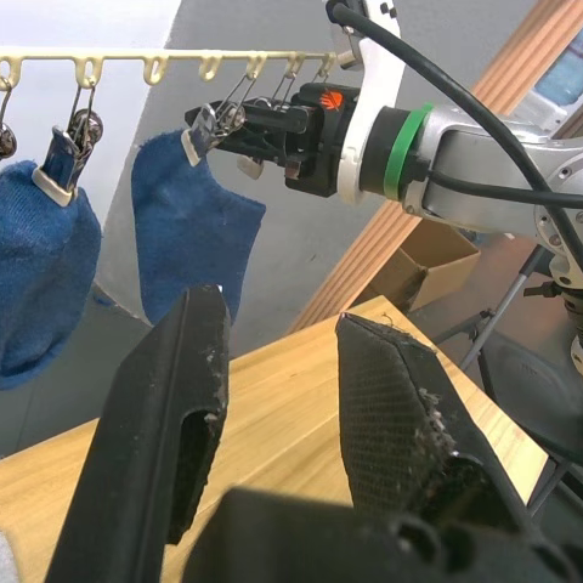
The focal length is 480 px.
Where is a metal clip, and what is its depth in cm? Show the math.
Location: (72, 146)
Edges: (53, 134), (91, 152)
Span in pixels = √((91 - 53)² + (152 - 134)²) = 42 px
Physical span ≈ 1.6 cm
Depth = focal length × physical span / span in pixels = 480 × 1.6 / 42 = 18.3 cm
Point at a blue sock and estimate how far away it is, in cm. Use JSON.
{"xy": [37, 248], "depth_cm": 22.0}
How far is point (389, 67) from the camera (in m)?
0.23
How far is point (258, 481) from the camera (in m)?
0.42
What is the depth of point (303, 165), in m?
0.26
